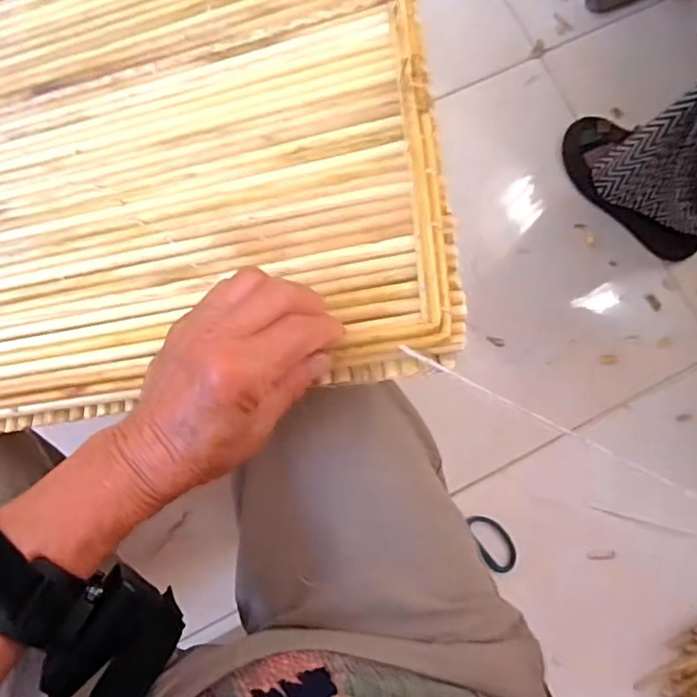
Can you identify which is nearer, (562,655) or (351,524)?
(351,524)

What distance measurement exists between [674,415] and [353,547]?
674 mm

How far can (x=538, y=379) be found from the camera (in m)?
0.858

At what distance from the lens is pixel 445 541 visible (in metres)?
0.395

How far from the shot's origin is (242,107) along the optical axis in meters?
0.412

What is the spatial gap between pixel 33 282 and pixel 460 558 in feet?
1.074

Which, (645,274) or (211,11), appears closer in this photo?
(211,11)

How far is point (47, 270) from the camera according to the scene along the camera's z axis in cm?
39.3

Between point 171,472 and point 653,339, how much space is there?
0.778 metres

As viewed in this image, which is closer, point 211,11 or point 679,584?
point 211,11

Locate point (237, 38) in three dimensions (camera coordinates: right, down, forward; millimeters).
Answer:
(-77, -202, 431)

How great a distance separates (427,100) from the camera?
14.97 inches

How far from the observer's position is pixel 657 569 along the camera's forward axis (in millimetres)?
805

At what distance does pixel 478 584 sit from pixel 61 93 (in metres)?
0.441

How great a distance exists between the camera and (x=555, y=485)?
0.828m

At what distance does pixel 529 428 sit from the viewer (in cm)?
83.3

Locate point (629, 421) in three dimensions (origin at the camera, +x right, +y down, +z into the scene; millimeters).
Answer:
(359, 101, 873)

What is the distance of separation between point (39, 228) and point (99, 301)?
8.3 cm

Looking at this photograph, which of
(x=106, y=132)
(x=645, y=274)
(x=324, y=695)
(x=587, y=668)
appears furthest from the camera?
(x=645, y=274)

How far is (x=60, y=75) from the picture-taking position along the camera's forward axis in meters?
0.448

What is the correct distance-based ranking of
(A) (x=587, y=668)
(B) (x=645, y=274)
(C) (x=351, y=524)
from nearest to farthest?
1. (C) (x=351, y=524)
2. (A) (x=587, y=668)
3. (B) (x=645, y=274)

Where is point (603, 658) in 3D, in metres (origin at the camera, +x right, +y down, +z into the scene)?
(0.306, 0.381, 0.781)

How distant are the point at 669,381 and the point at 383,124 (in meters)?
0.666
